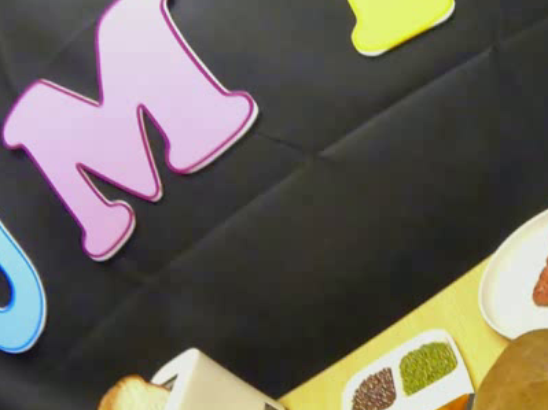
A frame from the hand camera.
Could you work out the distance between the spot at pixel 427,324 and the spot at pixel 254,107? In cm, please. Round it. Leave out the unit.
39
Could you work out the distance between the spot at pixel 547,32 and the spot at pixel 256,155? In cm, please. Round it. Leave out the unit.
49
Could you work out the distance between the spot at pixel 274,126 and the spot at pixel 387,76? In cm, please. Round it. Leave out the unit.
17
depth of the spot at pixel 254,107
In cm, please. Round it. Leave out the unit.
59
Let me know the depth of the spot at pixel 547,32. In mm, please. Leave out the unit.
535
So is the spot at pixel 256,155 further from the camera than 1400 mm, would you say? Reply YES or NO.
NO.
